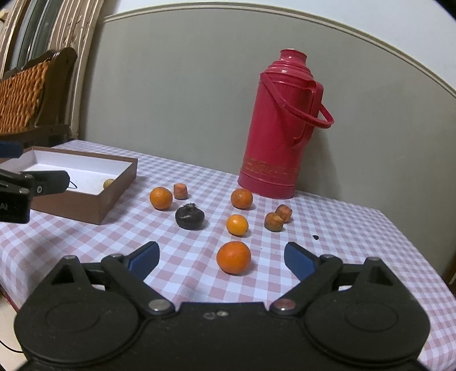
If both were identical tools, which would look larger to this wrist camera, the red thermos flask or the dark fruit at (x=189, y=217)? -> the dark fruit
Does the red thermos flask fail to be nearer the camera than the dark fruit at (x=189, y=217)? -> yes
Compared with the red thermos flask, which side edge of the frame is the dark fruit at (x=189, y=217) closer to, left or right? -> left
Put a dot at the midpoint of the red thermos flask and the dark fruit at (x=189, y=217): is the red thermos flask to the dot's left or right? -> right
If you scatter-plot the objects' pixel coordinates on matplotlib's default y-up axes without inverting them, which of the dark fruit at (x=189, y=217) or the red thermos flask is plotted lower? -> the red thermos flask
